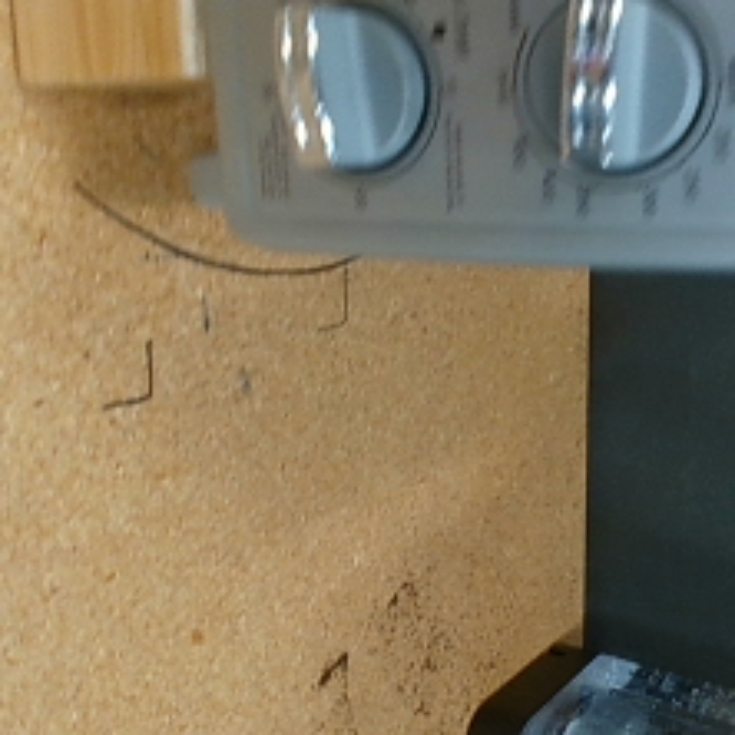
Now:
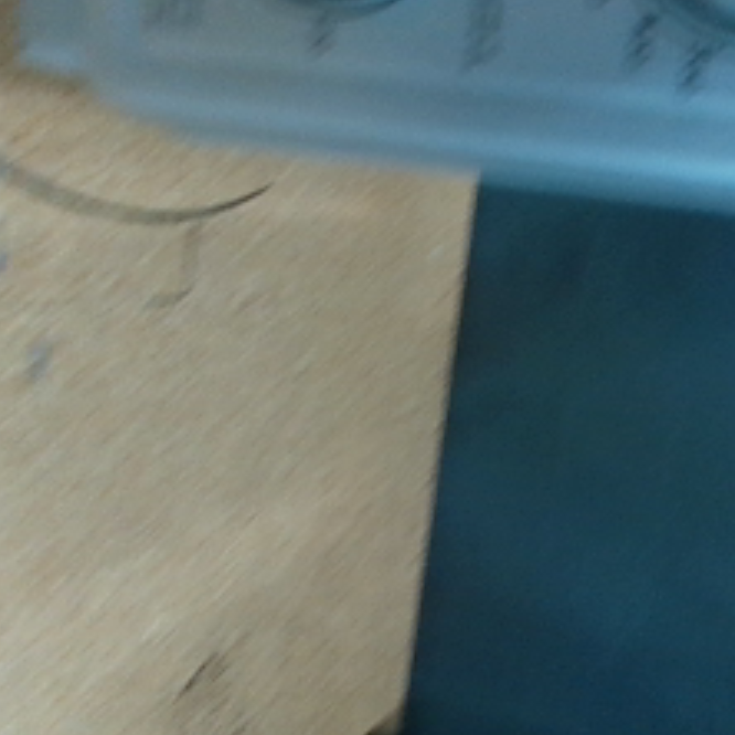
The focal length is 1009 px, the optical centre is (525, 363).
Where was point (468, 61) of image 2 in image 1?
[447, 206]
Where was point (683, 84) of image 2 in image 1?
[579, 209]
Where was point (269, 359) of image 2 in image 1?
[422, 354]
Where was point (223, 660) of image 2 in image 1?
[418, 583]
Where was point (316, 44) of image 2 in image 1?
[359, 203]
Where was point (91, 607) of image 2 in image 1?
[305, 553]
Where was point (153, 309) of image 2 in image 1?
[325, 333]
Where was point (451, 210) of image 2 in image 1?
hidden
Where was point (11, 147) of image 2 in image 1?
[202, 245]
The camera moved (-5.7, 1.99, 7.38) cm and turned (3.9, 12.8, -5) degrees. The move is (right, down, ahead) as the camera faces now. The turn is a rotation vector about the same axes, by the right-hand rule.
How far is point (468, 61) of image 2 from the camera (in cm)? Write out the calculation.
Same point in image 1: (447, 206)
Lens distortion: small
Without the rotation = (447, 206) rotated by (-3.9, -12.8, 5) degrees = (226, 254)
Parallax in x = 226 - 468 = -242 px
Pixels from centre = 226 - 525 = -299 px
Depth = (focal length * move right - pixels from centre * move ahead) / parallax = (1009 * (-5.7) - (-299) * 7.38) / (-242) = (-5751.3 - (-2206.62)) / (-242) = -3544.68 / (-242) = 14.6 cm
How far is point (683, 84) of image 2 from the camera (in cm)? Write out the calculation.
Same point in image 1: (579, 209)
Lens distortion: small
Without the rotation = (579, 209) rotated by (-3.9, -12.8, 5) degrees = (363, 273)
Parallax in x = 363 - 683 = -320 px
Pixels from centre = 363 - 525 = -162 px
Depth = (focal length * move right - pixels from centre * move ahead) / parallax = (1009 * (-5.7) - (-162) * 7.38) / (-320) = (-5751.3 - (-1195.56)) / (-320) = -4555.74 / (-320) = 14.2 cm
